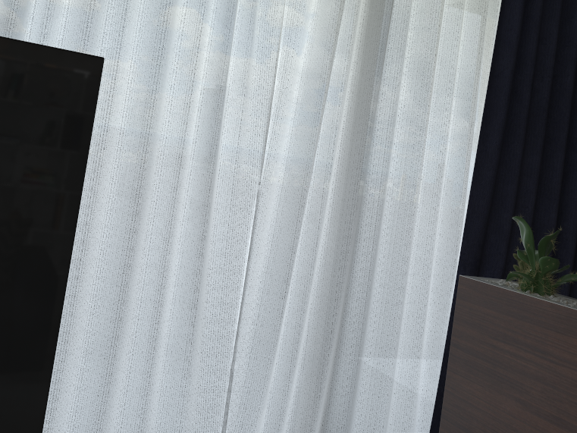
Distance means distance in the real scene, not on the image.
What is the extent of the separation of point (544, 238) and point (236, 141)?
3.62ft

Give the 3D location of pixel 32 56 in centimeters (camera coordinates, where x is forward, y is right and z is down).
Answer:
(87, -34, -21)

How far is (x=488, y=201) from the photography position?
281 centimetres

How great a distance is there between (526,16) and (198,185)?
1625mm

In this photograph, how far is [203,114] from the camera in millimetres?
2359

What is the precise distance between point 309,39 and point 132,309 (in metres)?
1.19

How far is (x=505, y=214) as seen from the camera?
287cm

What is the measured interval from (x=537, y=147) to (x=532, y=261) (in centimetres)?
126

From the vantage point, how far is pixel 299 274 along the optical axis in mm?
2588

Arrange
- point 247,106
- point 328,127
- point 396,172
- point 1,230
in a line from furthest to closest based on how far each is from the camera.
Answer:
point 396,172 > point 328,127 > point 247,106 > point 1,230

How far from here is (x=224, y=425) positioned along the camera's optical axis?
2509 mm

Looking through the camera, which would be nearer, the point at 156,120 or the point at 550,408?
the point at 550,408

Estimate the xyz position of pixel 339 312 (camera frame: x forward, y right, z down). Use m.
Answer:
(2.62, 0.19, 0.36)

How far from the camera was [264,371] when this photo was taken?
2.52 m

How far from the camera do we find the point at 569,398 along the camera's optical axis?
159cm

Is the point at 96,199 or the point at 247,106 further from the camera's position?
the point at 247,106

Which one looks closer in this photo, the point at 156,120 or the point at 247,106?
the point at 156,120

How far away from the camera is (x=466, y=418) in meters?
1.89

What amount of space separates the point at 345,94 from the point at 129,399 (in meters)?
1.35

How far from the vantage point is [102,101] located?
219 cm

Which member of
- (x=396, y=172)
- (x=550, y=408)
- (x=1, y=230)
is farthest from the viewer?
(x=396, y=172)

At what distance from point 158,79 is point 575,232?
1943 mm

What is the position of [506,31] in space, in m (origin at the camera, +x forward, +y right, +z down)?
(2.79, 0.92, -0.78)
